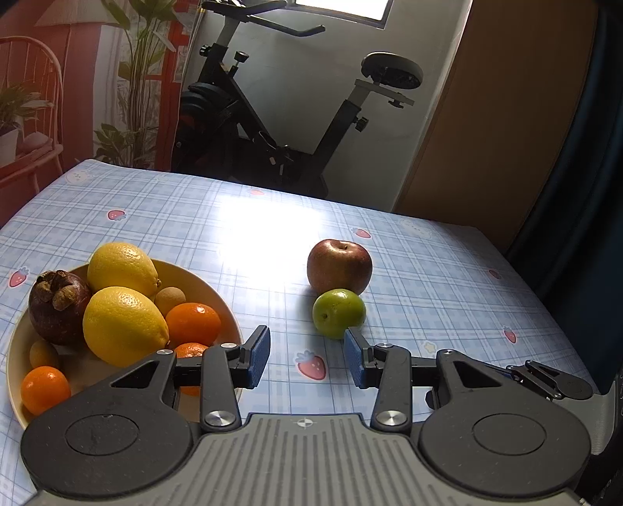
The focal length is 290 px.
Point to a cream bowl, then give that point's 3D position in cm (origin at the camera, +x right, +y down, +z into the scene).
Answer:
(209,291), at (-7.9, 2.4, 23.2)

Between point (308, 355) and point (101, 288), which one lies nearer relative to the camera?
point (101, 288)

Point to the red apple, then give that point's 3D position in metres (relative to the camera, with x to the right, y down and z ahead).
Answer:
[339,266], at (0.033, 0.003, 0.268)

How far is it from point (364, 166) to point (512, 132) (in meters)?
0.798

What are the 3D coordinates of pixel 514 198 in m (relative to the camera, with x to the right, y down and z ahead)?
(0.499, -0.152, 0.543)

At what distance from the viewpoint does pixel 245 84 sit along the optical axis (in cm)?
116.4

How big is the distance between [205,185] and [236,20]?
857 mm

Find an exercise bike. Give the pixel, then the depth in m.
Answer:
[249, 118], 0.976 m

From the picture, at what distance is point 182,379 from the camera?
8.8cm

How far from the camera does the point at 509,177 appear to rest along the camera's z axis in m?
0.526

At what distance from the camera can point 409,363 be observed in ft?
0.287

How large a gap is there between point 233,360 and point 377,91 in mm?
943

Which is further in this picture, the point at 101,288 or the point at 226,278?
the point at 226,278

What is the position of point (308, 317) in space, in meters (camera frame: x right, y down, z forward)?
(0.004, 0.053, 0.277)

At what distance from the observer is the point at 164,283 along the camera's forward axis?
236mm

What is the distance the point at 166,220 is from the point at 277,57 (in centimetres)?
112.6

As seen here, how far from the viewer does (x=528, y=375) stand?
0.187 m

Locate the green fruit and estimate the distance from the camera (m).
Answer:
(339, 313), 0.241 m

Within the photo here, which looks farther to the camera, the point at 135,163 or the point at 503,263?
the point at 135,163

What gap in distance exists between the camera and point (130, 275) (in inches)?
7.61

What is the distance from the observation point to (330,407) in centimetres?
20.7
